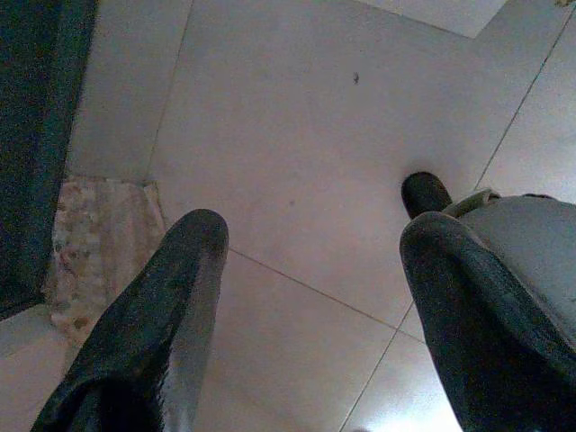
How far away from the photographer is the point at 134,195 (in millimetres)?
705

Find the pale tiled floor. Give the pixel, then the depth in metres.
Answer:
(297, 136), 0.630 metres

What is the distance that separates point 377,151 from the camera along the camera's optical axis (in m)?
0.606

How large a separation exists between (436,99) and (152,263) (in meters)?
0.593

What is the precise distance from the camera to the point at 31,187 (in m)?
0.693

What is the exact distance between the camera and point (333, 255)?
64.9cm

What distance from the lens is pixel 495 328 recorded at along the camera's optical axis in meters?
0.062

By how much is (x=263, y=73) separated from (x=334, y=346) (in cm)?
50.2

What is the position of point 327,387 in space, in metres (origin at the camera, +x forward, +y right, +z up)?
(0.692, 0.068, -0.326)

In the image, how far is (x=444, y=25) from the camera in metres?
0.546

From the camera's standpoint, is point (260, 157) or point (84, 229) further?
point (84, 229)

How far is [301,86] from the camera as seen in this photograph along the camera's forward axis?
615 mm

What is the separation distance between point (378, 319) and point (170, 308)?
2.079 ft

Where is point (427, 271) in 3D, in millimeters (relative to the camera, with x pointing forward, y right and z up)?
(87, 32, -13)

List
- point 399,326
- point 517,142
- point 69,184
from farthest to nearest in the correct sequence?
point 69,184, point 399,326, point 517,142

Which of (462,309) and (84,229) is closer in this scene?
(462,309)

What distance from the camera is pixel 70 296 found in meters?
0.755

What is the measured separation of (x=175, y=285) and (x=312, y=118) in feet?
1.915
